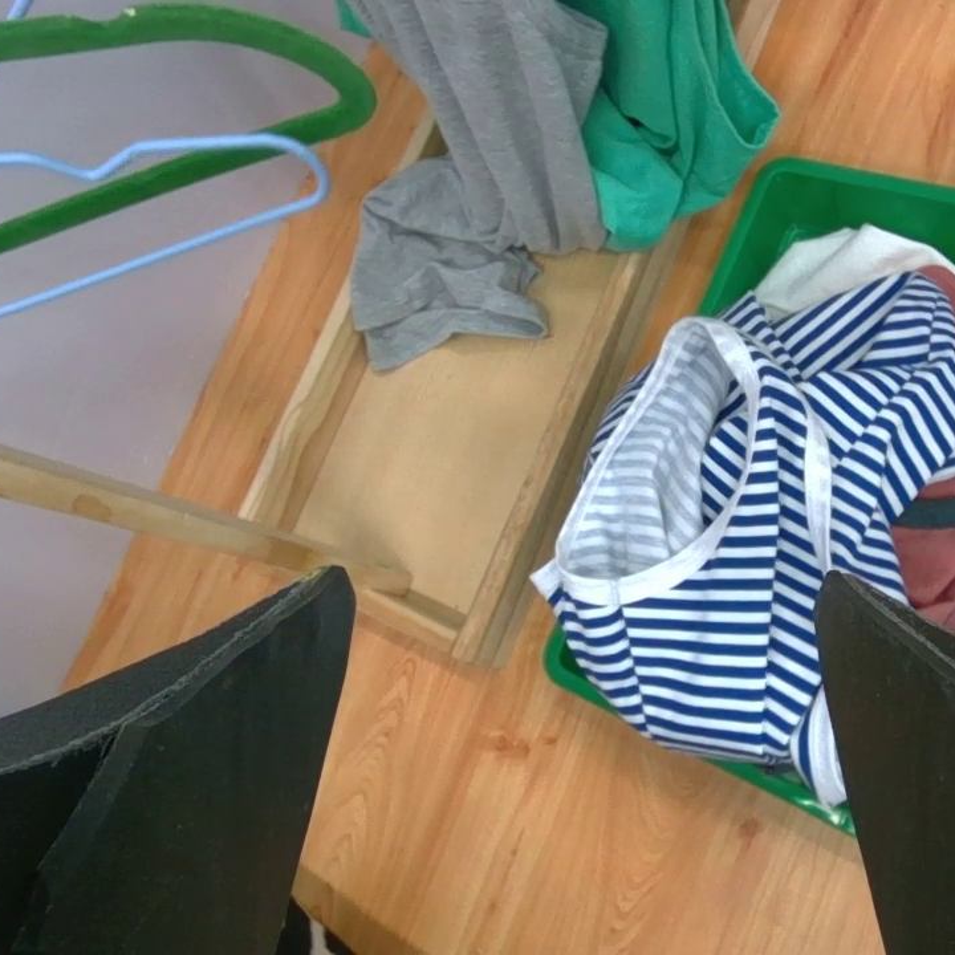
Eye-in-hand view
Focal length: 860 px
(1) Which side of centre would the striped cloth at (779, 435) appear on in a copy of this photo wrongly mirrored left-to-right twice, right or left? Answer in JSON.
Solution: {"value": "right"}
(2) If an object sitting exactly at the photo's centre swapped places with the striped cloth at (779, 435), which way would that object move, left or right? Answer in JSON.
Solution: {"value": "right"}
